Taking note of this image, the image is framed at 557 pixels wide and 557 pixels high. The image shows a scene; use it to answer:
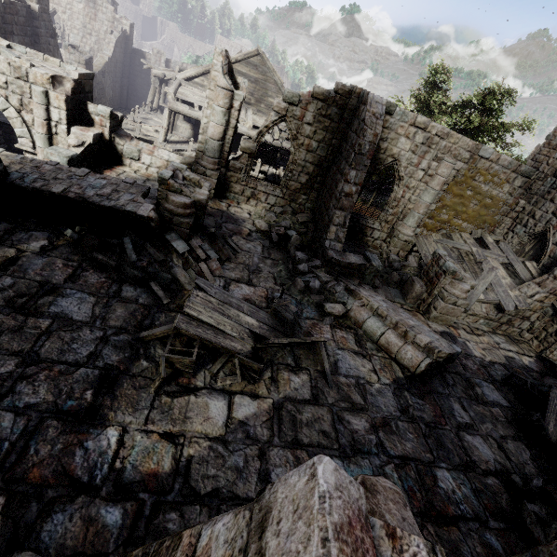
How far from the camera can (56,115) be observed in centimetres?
1094

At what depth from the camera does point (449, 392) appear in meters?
8.29

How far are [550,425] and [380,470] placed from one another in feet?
19.1

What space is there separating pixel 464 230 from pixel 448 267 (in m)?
6.40

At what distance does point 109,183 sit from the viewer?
840cm

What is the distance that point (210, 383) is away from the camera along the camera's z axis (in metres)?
6.04

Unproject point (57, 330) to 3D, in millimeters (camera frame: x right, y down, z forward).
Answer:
(-4283, 998, 5858)

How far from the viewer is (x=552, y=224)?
42.7 feet

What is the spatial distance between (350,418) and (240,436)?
253cm

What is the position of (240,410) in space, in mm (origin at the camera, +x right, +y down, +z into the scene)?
(-725, 2544, 5800)

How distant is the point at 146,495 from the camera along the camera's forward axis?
429cm

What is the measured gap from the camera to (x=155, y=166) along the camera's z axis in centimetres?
1311

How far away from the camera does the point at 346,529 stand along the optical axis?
99 cm

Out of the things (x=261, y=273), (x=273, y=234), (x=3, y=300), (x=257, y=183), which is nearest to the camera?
(x=3, y=300)

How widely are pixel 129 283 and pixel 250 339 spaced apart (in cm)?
338

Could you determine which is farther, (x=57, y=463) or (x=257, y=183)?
(x=257, y=183)

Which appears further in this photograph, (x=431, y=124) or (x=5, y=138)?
(x=5, y=138)

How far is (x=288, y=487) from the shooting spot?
45.1 inches

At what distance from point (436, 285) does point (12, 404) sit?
1189 cm

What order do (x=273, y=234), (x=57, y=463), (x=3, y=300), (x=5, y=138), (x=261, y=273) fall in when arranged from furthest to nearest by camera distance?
(x=5, y=138) > (x=273, y=234) > (x=261, y=273) > (x=3, y=300) > (x=57, y=463)

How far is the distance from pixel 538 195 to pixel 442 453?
1390 cm

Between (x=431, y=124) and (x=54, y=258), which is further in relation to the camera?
(x=431, y=124)

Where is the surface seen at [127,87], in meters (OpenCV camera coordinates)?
(-15.78, -20.01, 31.19)
